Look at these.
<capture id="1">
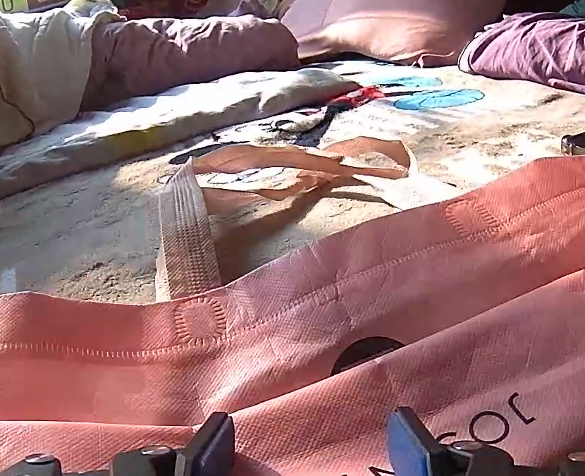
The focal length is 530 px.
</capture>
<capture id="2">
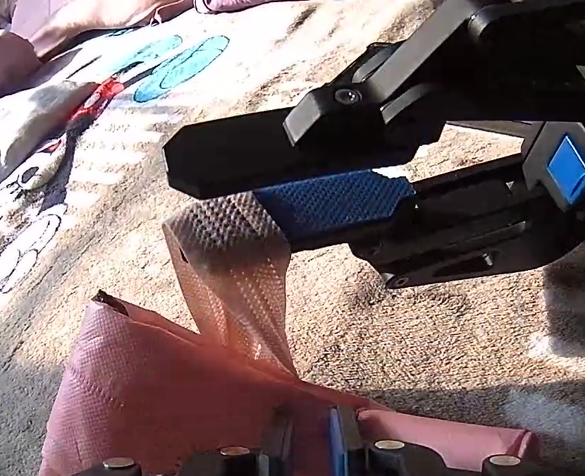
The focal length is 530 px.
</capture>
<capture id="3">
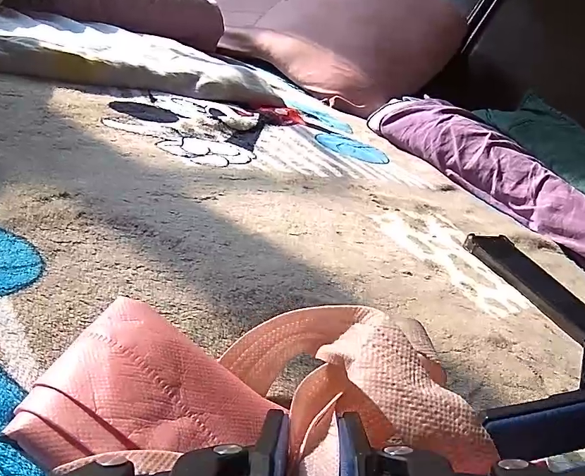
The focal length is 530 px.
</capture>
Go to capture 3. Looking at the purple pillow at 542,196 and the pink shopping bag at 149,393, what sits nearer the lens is the pink shopping bag.
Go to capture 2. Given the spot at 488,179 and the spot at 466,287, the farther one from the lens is the spot at 466,287.
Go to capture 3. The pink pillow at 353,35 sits 91.3 cm from the camera.
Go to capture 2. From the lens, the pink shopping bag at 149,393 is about 15.7 cm away.
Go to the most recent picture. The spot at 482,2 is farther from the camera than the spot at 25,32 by 51.2 cm.
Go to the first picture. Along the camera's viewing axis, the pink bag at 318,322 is 19.1 cm out.
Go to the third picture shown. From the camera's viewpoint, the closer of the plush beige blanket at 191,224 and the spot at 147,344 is the spot at 147,344.
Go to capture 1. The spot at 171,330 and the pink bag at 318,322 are 5.5 cm apart.
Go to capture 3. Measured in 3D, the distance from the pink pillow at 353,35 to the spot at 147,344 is 87.6 cm.
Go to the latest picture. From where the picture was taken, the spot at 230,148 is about 45.2 cm away.
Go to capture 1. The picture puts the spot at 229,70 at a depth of 93.6 cm.
